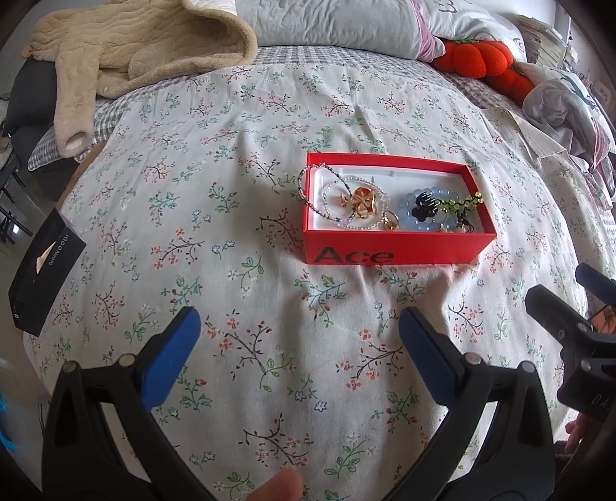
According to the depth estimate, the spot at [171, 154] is 30.3 cm from the camera.
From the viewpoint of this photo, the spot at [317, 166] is 20.9 cm away.
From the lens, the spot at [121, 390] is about 4.6 cm away.
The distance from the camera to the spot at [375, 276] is 21.0 cm.
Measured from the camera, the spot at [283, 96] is 38.2 cm away.
